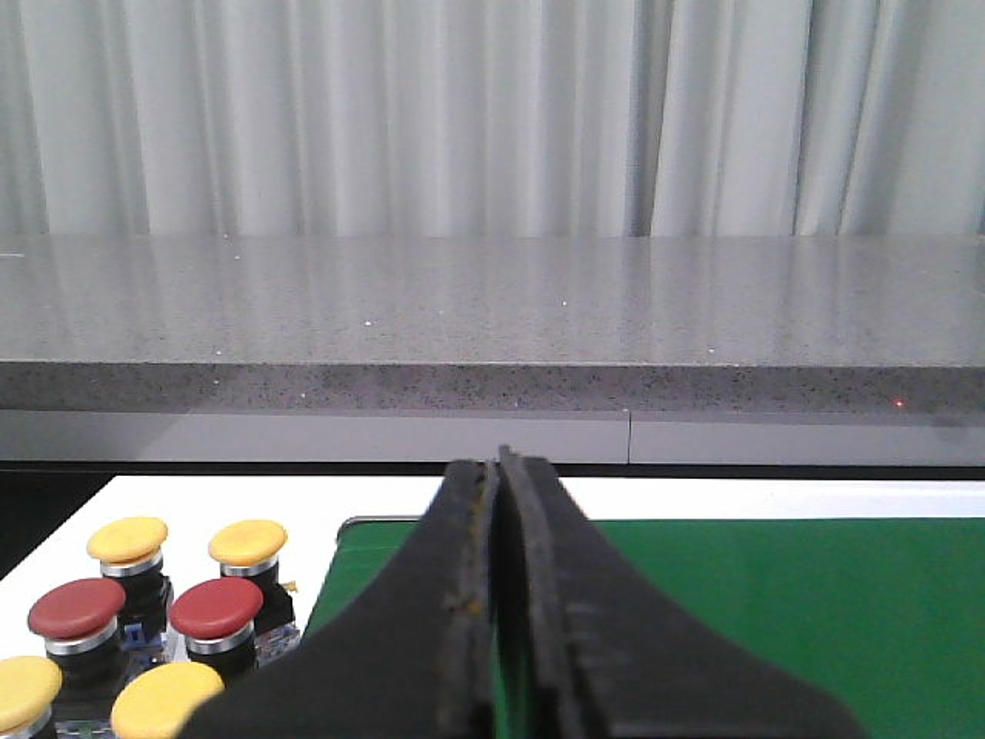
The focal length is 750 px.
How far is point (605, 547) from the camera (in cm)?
9.0
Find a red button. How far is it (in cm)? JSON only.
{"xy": [220, 607], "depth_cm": 33.1}
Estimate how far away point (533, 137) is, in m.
1.012
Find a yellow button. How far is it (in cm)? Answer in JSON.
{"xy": [151, 708], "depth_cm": 27.4}
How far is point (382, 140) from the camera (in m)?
1.026
